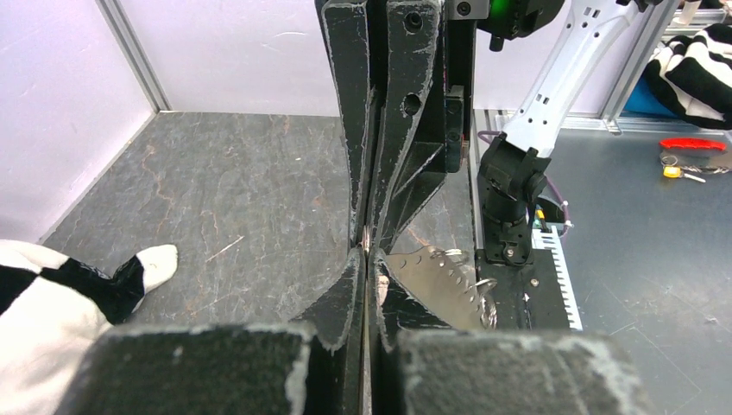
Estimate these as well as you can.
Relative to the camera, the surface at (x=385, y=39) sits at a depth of 159 mm.
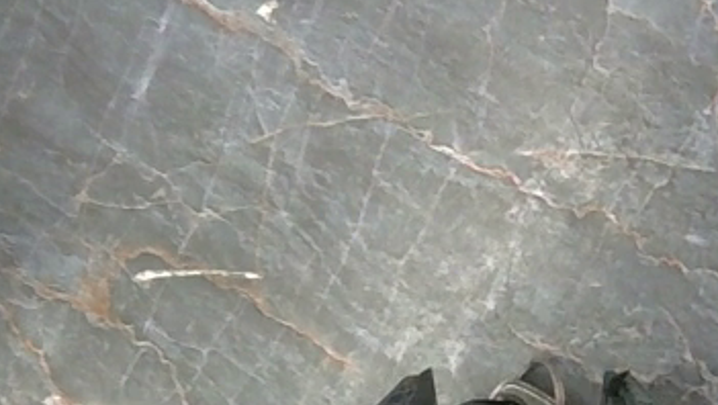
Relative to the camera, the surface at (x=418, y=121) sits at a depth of 178 mm.
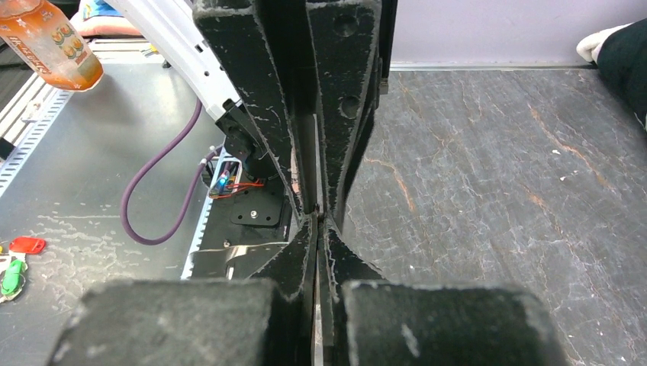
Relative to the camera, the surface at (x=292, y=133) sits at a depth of 135 mm.
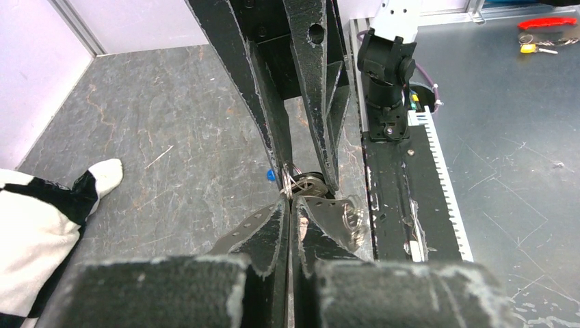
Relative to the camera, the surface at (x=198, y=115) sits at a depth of 632 mm.
